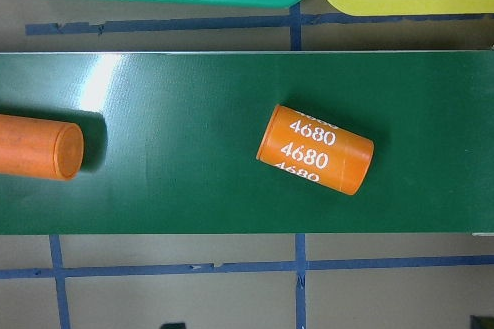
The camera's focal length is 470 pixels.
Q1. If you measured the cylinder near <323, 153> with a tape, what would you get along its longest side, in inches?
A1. It's 3.2 in long.

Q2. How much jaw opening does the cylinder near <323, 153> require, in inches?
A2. It's about 1.8 in across.

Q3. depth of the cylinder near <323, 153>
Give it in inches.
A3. About 13.8 in from the camera.

